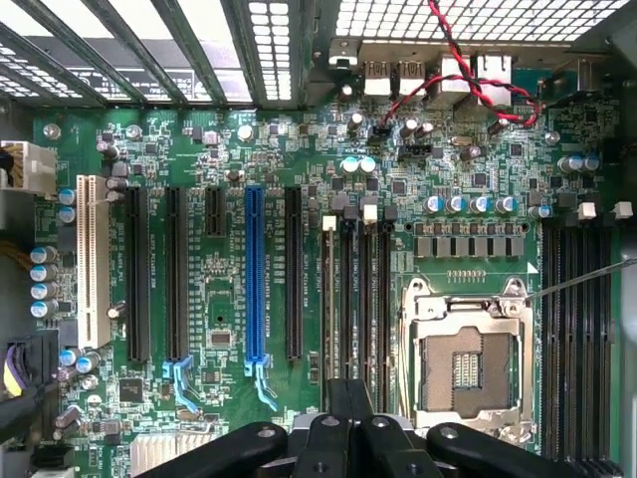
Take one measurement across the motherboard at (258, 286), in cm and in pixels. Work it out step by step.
Actual size ≈ 27.5 cm
Opposite edges: (38, 294), (550, 277)
Size in the image = √((550 - 38)² + (294 - 277)²) = 512 px
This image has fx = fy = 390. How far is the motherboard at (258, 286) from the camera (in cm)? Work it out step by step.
Distance from the camera = focal length × actual size / size in the image = 390 × 27.5 / 512 = 20.9 cm
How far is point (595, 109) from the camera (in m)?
0.222
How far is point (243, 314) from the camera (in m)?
0.212
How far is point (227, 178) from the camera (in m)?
0.211
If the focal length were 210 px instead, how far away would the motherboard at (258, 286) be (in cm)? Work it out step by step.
Distance from the camera = focal length × actual size / size in the image = 210 × 27.5 / 512 = 11.3 cm
